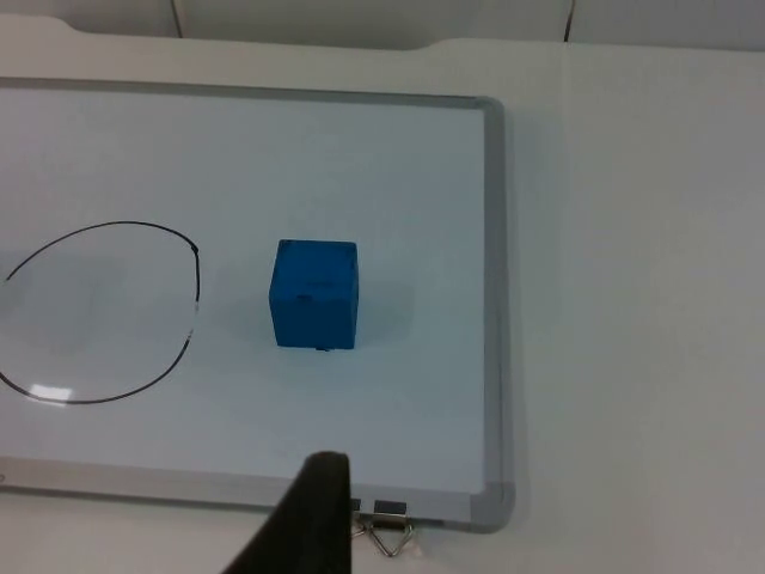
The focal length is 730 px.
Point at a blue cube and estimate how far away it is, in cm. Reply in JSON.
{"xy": [314, 294], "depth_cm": 42.6}
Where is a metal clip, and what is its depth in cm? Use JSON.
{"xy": [387, 525], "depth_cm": 39.7}
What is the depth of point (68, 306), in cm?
49.3
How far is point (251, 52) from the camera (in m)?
0.71
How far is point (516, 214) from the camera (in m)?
0.55
